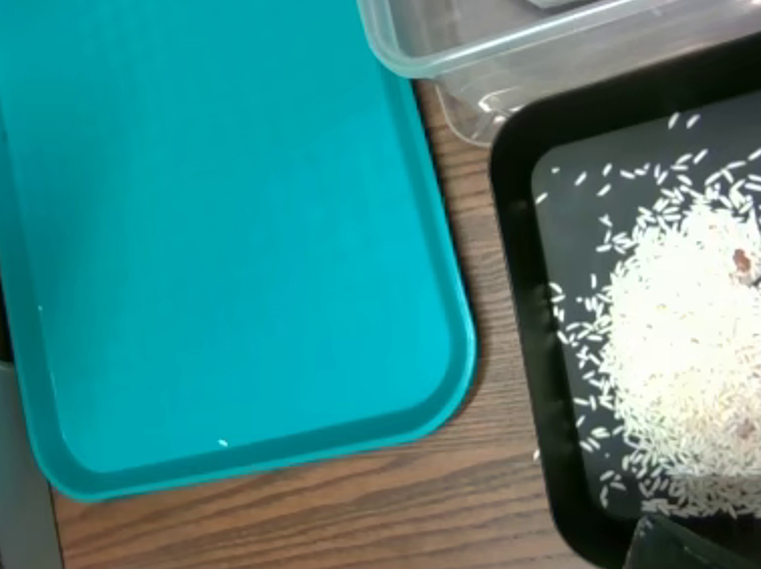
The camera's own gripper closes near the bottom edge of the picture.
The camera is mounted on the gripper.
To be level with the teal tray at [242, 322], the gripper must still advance 262 millimeters.
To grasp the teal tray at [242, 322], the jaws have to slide left.
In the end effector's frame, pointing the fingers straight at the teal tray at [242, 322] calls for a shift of 40 millimeters left and 89 millimeters down.
